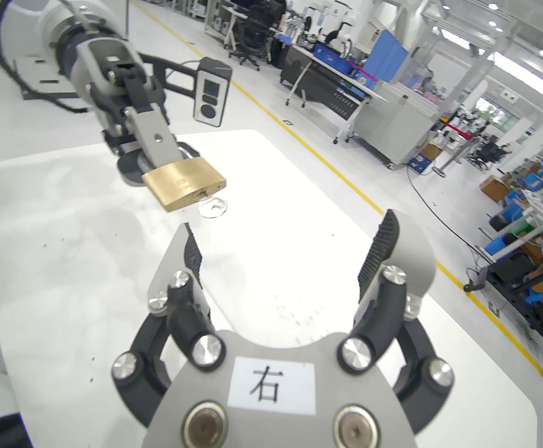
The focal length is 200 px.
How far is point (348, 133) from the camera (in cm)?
276.3
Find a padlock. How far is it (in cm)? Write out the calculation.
Location: (184, 182)
Endpoints: (153, 194), (215, 169)
Size in pixels = sqrt((215 - 153)^2 + (194 - 169)^2) = 67 px
Actual size ≈ 4.9 cm
Distance from the camera = focal length * actual size / size in pixels = 200 * 4.9 / 67 = 14.6 cm
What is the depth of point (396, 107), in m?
2.404
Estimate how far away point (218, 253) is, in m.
0.333
